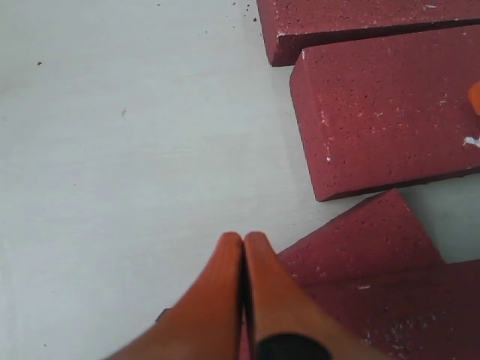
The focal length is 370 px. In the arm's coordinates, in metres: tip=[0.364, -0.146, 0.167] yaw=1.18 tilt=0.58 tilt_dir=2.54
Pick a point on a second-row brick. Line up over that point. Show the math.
Second-row brick: pixel (390, 113)
Spot straight below the gripper: (208, 250)
Gap right in the image ≈ 0.132 m
Gap up in the image ≈ 0.103 m
Image right, in the arm's axes = (cos(yaw), sin(yaw)) = (cos(1.18), sin(1.18)) = (0.381, 0.925)
Image up, in the arm's axes = (-sin(yaw), cos(yaw)) = (-0.925, 0.381)
Move = gap right * image right + gap up * image up = 0.132 * (0.381, 0.925) + 0.103 * (-0.925, 0.381) = (-0.045, 0.161) m
Target = tip + move = (0.364, -0.146) + (-0.045, 0.161) = (0.319, 0.015) m
Length of the move = sqrt((-0.045)^2 + 0.161^2) = 0.167 m
Already lined up (within 0.02 m)? 0.167 >= 0.02, so no
